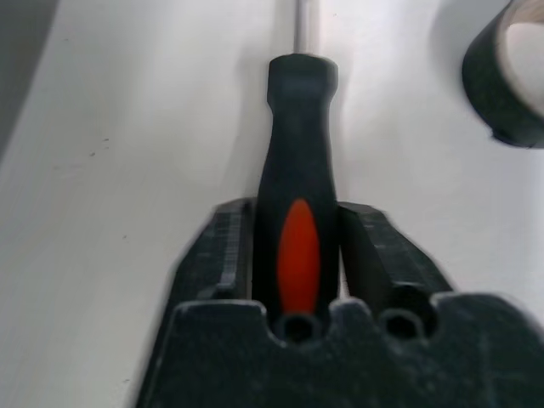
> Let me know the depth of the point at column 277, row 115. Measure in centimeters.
10.9 cm.
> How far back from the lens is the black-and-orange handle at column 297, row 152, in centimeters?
10.3 cm.
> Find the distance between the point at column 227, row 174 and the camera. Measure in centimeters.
9.9 cm.
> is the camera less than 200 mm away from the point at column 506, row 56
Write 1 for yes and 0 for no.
1
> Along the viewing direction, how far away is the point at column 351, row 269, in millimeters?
89 mm.
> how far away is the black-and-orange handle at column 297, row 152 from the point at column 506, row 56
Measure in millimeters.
70 mm.
